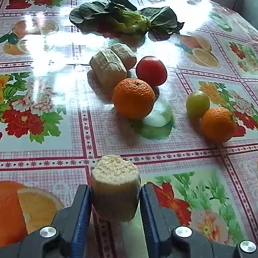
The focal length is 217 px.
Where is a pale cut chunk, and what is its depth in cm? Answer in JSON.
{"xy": [115, 182], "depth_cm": 10.2}
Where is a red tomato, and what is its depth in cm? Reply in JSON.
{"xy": [151, 70], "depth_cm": 20.6}
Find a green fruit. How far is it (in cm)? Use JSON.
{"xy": [197, 104], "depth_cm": 19.4}
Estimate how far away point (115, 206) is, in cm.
10.8
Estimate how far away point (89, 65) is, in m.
0.221
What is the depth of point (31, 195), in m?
0.127
